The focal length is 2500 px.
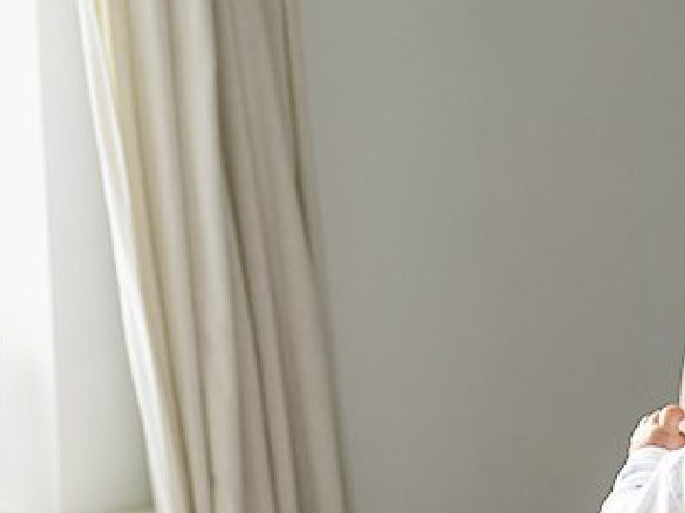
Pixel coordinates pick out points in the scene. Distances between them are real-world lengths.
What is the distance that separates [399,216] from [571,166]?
0.23 metres

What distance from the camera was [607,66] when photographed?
2919 mm

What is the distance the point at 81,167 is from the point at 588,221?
65 centimetres

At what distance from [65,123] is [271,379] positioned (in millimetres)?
341

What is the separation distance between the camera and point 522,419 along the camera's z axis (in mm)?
2945

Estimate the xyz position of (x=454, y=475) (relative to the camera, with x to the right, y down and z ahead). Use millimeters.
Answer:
(130, 254, 2903)

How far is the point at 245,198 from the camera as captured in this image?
2.57 meters

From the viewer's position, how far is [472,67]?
2.83 m

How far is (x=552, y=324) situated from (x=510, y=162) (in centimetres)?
21

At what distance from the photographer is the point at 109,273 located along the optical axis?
2653 mm

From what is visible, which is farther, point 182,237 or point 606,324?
point 606,324

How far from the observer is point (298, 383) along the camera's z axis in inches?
105

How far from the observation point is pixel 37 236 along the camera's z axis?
2632 millimetres

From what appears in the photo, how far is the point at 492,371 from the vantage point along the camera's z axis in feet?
9.56

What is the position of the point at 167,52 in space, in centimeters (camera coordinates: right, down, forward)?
(-17, -20, 250)

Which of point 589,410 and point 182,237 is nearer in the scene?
point 182,237

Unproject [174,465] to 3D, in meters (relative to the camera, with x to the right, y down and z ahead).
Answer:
(-0.17, 0.22, 2.58)

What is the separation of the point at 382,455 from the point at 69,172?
0.51 metres

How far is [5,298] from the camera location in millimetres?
2733

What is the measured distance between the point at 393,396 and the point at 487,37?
1.38 ft
